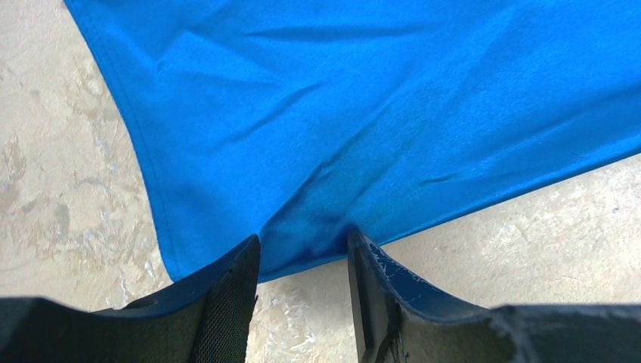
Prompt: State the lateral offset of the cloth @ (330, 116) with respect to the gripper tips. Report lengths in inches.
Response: 0.4 to the right

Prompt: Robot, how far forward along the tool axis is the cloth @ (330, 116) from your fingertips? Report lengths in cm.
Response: 3.8

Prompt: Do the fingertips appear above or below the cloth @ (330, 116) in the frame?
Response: below

